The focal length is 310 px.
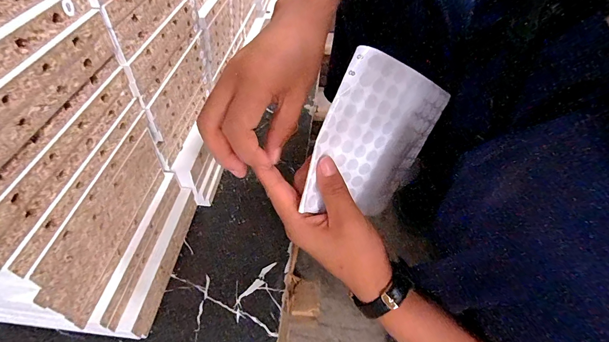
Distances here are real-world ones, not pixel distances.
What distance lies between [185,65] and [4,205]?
24.2 cm

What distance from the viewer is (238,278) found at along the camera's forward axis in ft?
1.183

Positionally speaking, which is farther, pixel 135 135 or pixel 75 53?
pixel 135 135

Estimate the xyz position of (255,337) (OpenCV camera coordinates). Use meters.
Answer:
(-0.051, 0.172, 0.322)

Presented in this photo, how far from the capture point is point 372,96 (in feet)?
0.724

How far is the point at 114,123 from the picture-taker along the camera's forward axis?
25.4 cm

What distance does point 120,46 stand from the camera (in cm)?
24.8

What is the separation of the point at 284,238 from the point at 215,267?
0.288 ft

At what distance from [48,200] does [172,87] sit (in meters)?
0.176

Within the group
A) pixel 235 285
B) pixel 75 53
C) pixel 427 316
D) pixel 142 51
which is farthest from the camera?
pixel 235 285

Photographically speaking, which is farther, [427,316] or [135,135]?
[135,135]

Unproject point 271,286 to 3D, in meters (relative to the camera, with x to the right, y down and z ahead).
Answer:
(-0.037, 0.131, 0.355)

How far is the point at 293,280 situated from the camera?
384mm

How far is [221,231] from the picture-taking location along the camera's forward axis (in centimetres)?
40.0

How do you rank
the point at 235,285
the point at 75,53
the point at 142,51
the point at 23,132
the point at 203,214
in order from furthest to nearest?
the point at 203,214, the point at 235,285, the point at 142,51, the point at 75,53, the point at 23,132

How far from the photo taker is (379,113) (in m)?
0.227

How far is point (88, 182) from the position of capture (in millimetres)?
229

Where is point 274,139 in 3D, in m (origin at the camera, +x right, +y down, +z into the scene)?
(-0.022, -0.024, 0.232)

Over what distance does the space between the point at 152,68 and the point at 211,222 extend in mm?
201

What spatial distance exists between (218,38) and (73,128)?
0.296 metres

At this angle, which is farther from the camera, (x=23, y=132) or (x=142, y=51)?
(x=142, y=51)

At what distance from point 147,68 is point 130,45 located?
0.089ft

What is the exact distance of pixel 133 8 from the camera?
0.846 feet
